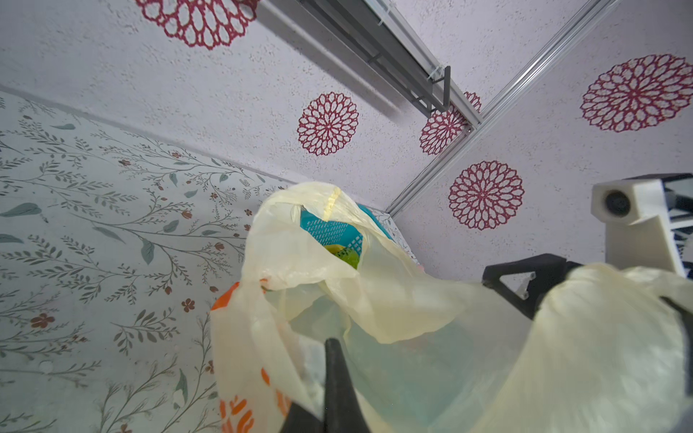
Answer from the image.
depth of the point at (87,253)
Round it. 0.29 meters
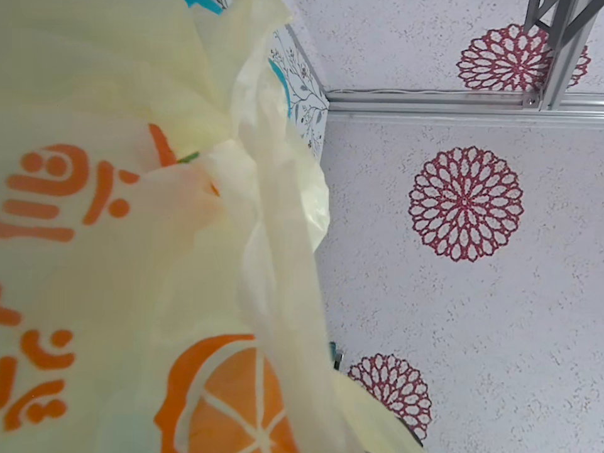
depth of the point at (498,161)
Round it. 0.74 meters
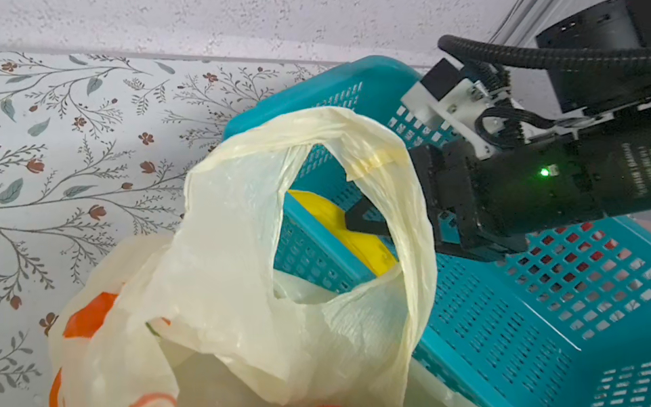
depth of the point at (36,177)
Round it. 0.35 meters
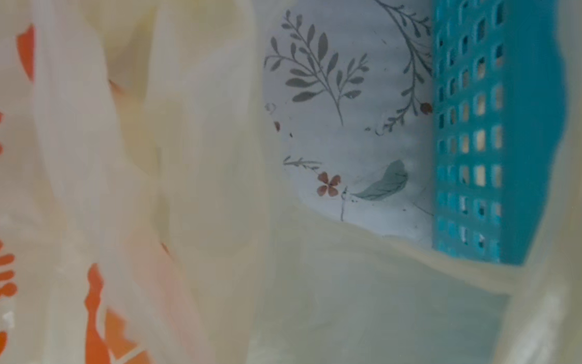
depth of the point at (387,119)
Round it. 0.19 meters
